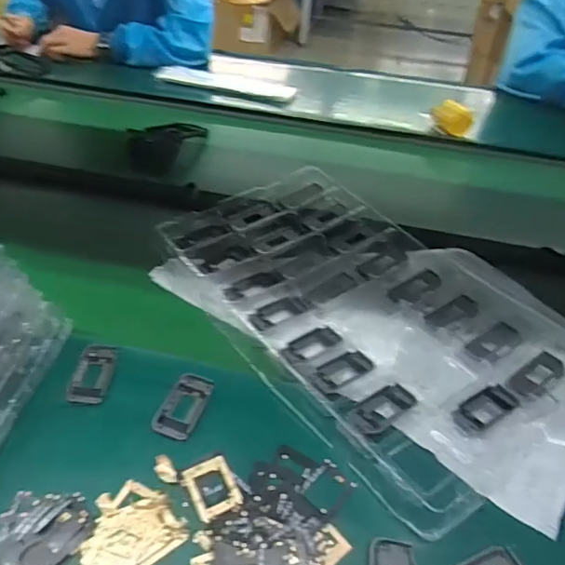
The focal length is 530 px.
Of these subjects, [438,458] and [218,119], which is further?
[218,119]

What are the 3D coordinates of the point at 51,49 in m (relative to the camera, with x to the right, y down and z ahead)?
(-0.532, -0.536, 1.216)

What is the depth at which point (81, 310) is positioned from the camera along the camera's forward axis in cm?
65.7

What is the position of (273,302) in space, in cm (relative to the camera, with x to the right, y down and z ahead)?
(-1.2, 2.6, 66.3)

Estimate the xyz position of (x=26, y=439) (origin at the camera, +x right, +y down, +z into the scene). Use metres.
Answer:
(-0.247, 0.152, 0.496)

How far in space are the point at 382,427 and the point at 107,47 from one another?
1.108 meters

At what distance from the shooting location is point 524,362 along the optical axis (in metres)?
0.611

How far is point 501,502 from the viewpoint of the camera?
0.494 m

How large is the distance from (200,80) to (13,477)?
959 mm

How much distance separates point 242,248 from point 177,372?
231 mm

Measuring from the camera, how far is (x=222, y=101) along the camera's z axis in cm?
123.6

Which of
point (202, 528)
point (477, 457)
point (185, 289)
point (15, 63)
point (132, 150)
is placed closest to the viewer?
point (202, 528)

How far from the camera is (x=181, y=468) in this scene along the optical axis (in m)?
0.492

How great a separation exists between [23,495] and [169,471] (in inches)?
5.15

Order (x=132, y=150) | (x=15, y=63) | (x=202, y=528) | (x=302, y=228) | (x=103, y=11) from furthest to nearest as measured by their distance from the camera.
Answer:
1. (x=103, y=11)
2. (x=15, y=63)
3. (x=132, y=150)
4. (x=302, y=228)
5. (x=202, y=528)

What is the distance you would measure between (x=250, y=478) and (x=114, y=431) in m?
0.143

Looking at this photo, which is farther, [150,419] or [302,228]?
[302,228]

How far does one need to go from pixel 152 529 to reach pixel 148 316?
0.288 m

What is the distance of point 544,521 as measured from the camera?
0.480 m

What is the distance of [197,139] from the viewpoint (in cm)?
97.0

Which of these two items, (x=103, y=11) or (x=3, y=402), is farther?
(x=103, y=11)

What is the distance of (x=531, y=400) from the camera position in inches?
22.40

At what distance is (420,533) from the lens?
1.513ft
